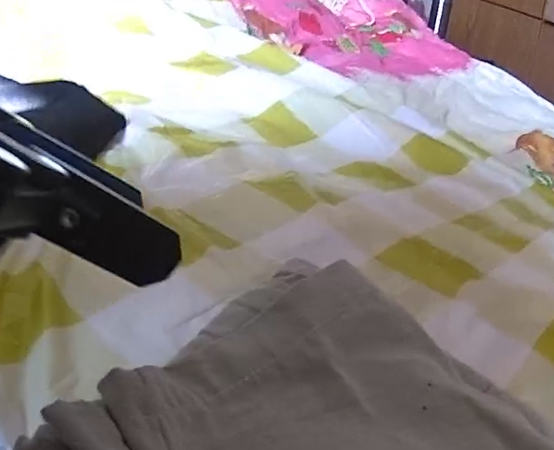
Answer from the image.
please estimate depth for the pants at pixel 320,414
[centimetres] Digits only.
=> 18.1
